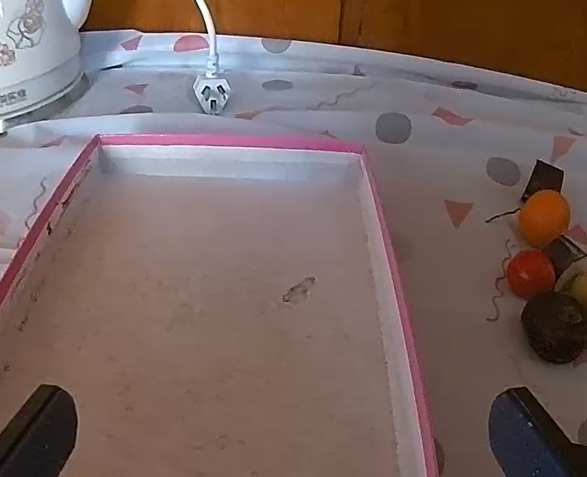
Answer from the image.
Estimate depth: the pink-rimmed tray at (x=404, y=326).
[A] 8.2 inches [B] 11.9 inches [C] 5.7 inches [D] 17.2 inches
A
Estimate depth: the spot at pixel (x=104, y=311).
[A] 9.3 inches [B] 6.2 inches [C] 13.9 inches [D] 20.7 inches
A
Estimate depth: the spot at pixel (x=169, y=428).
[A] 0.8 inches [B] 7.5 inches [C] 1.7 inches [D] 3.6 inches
B
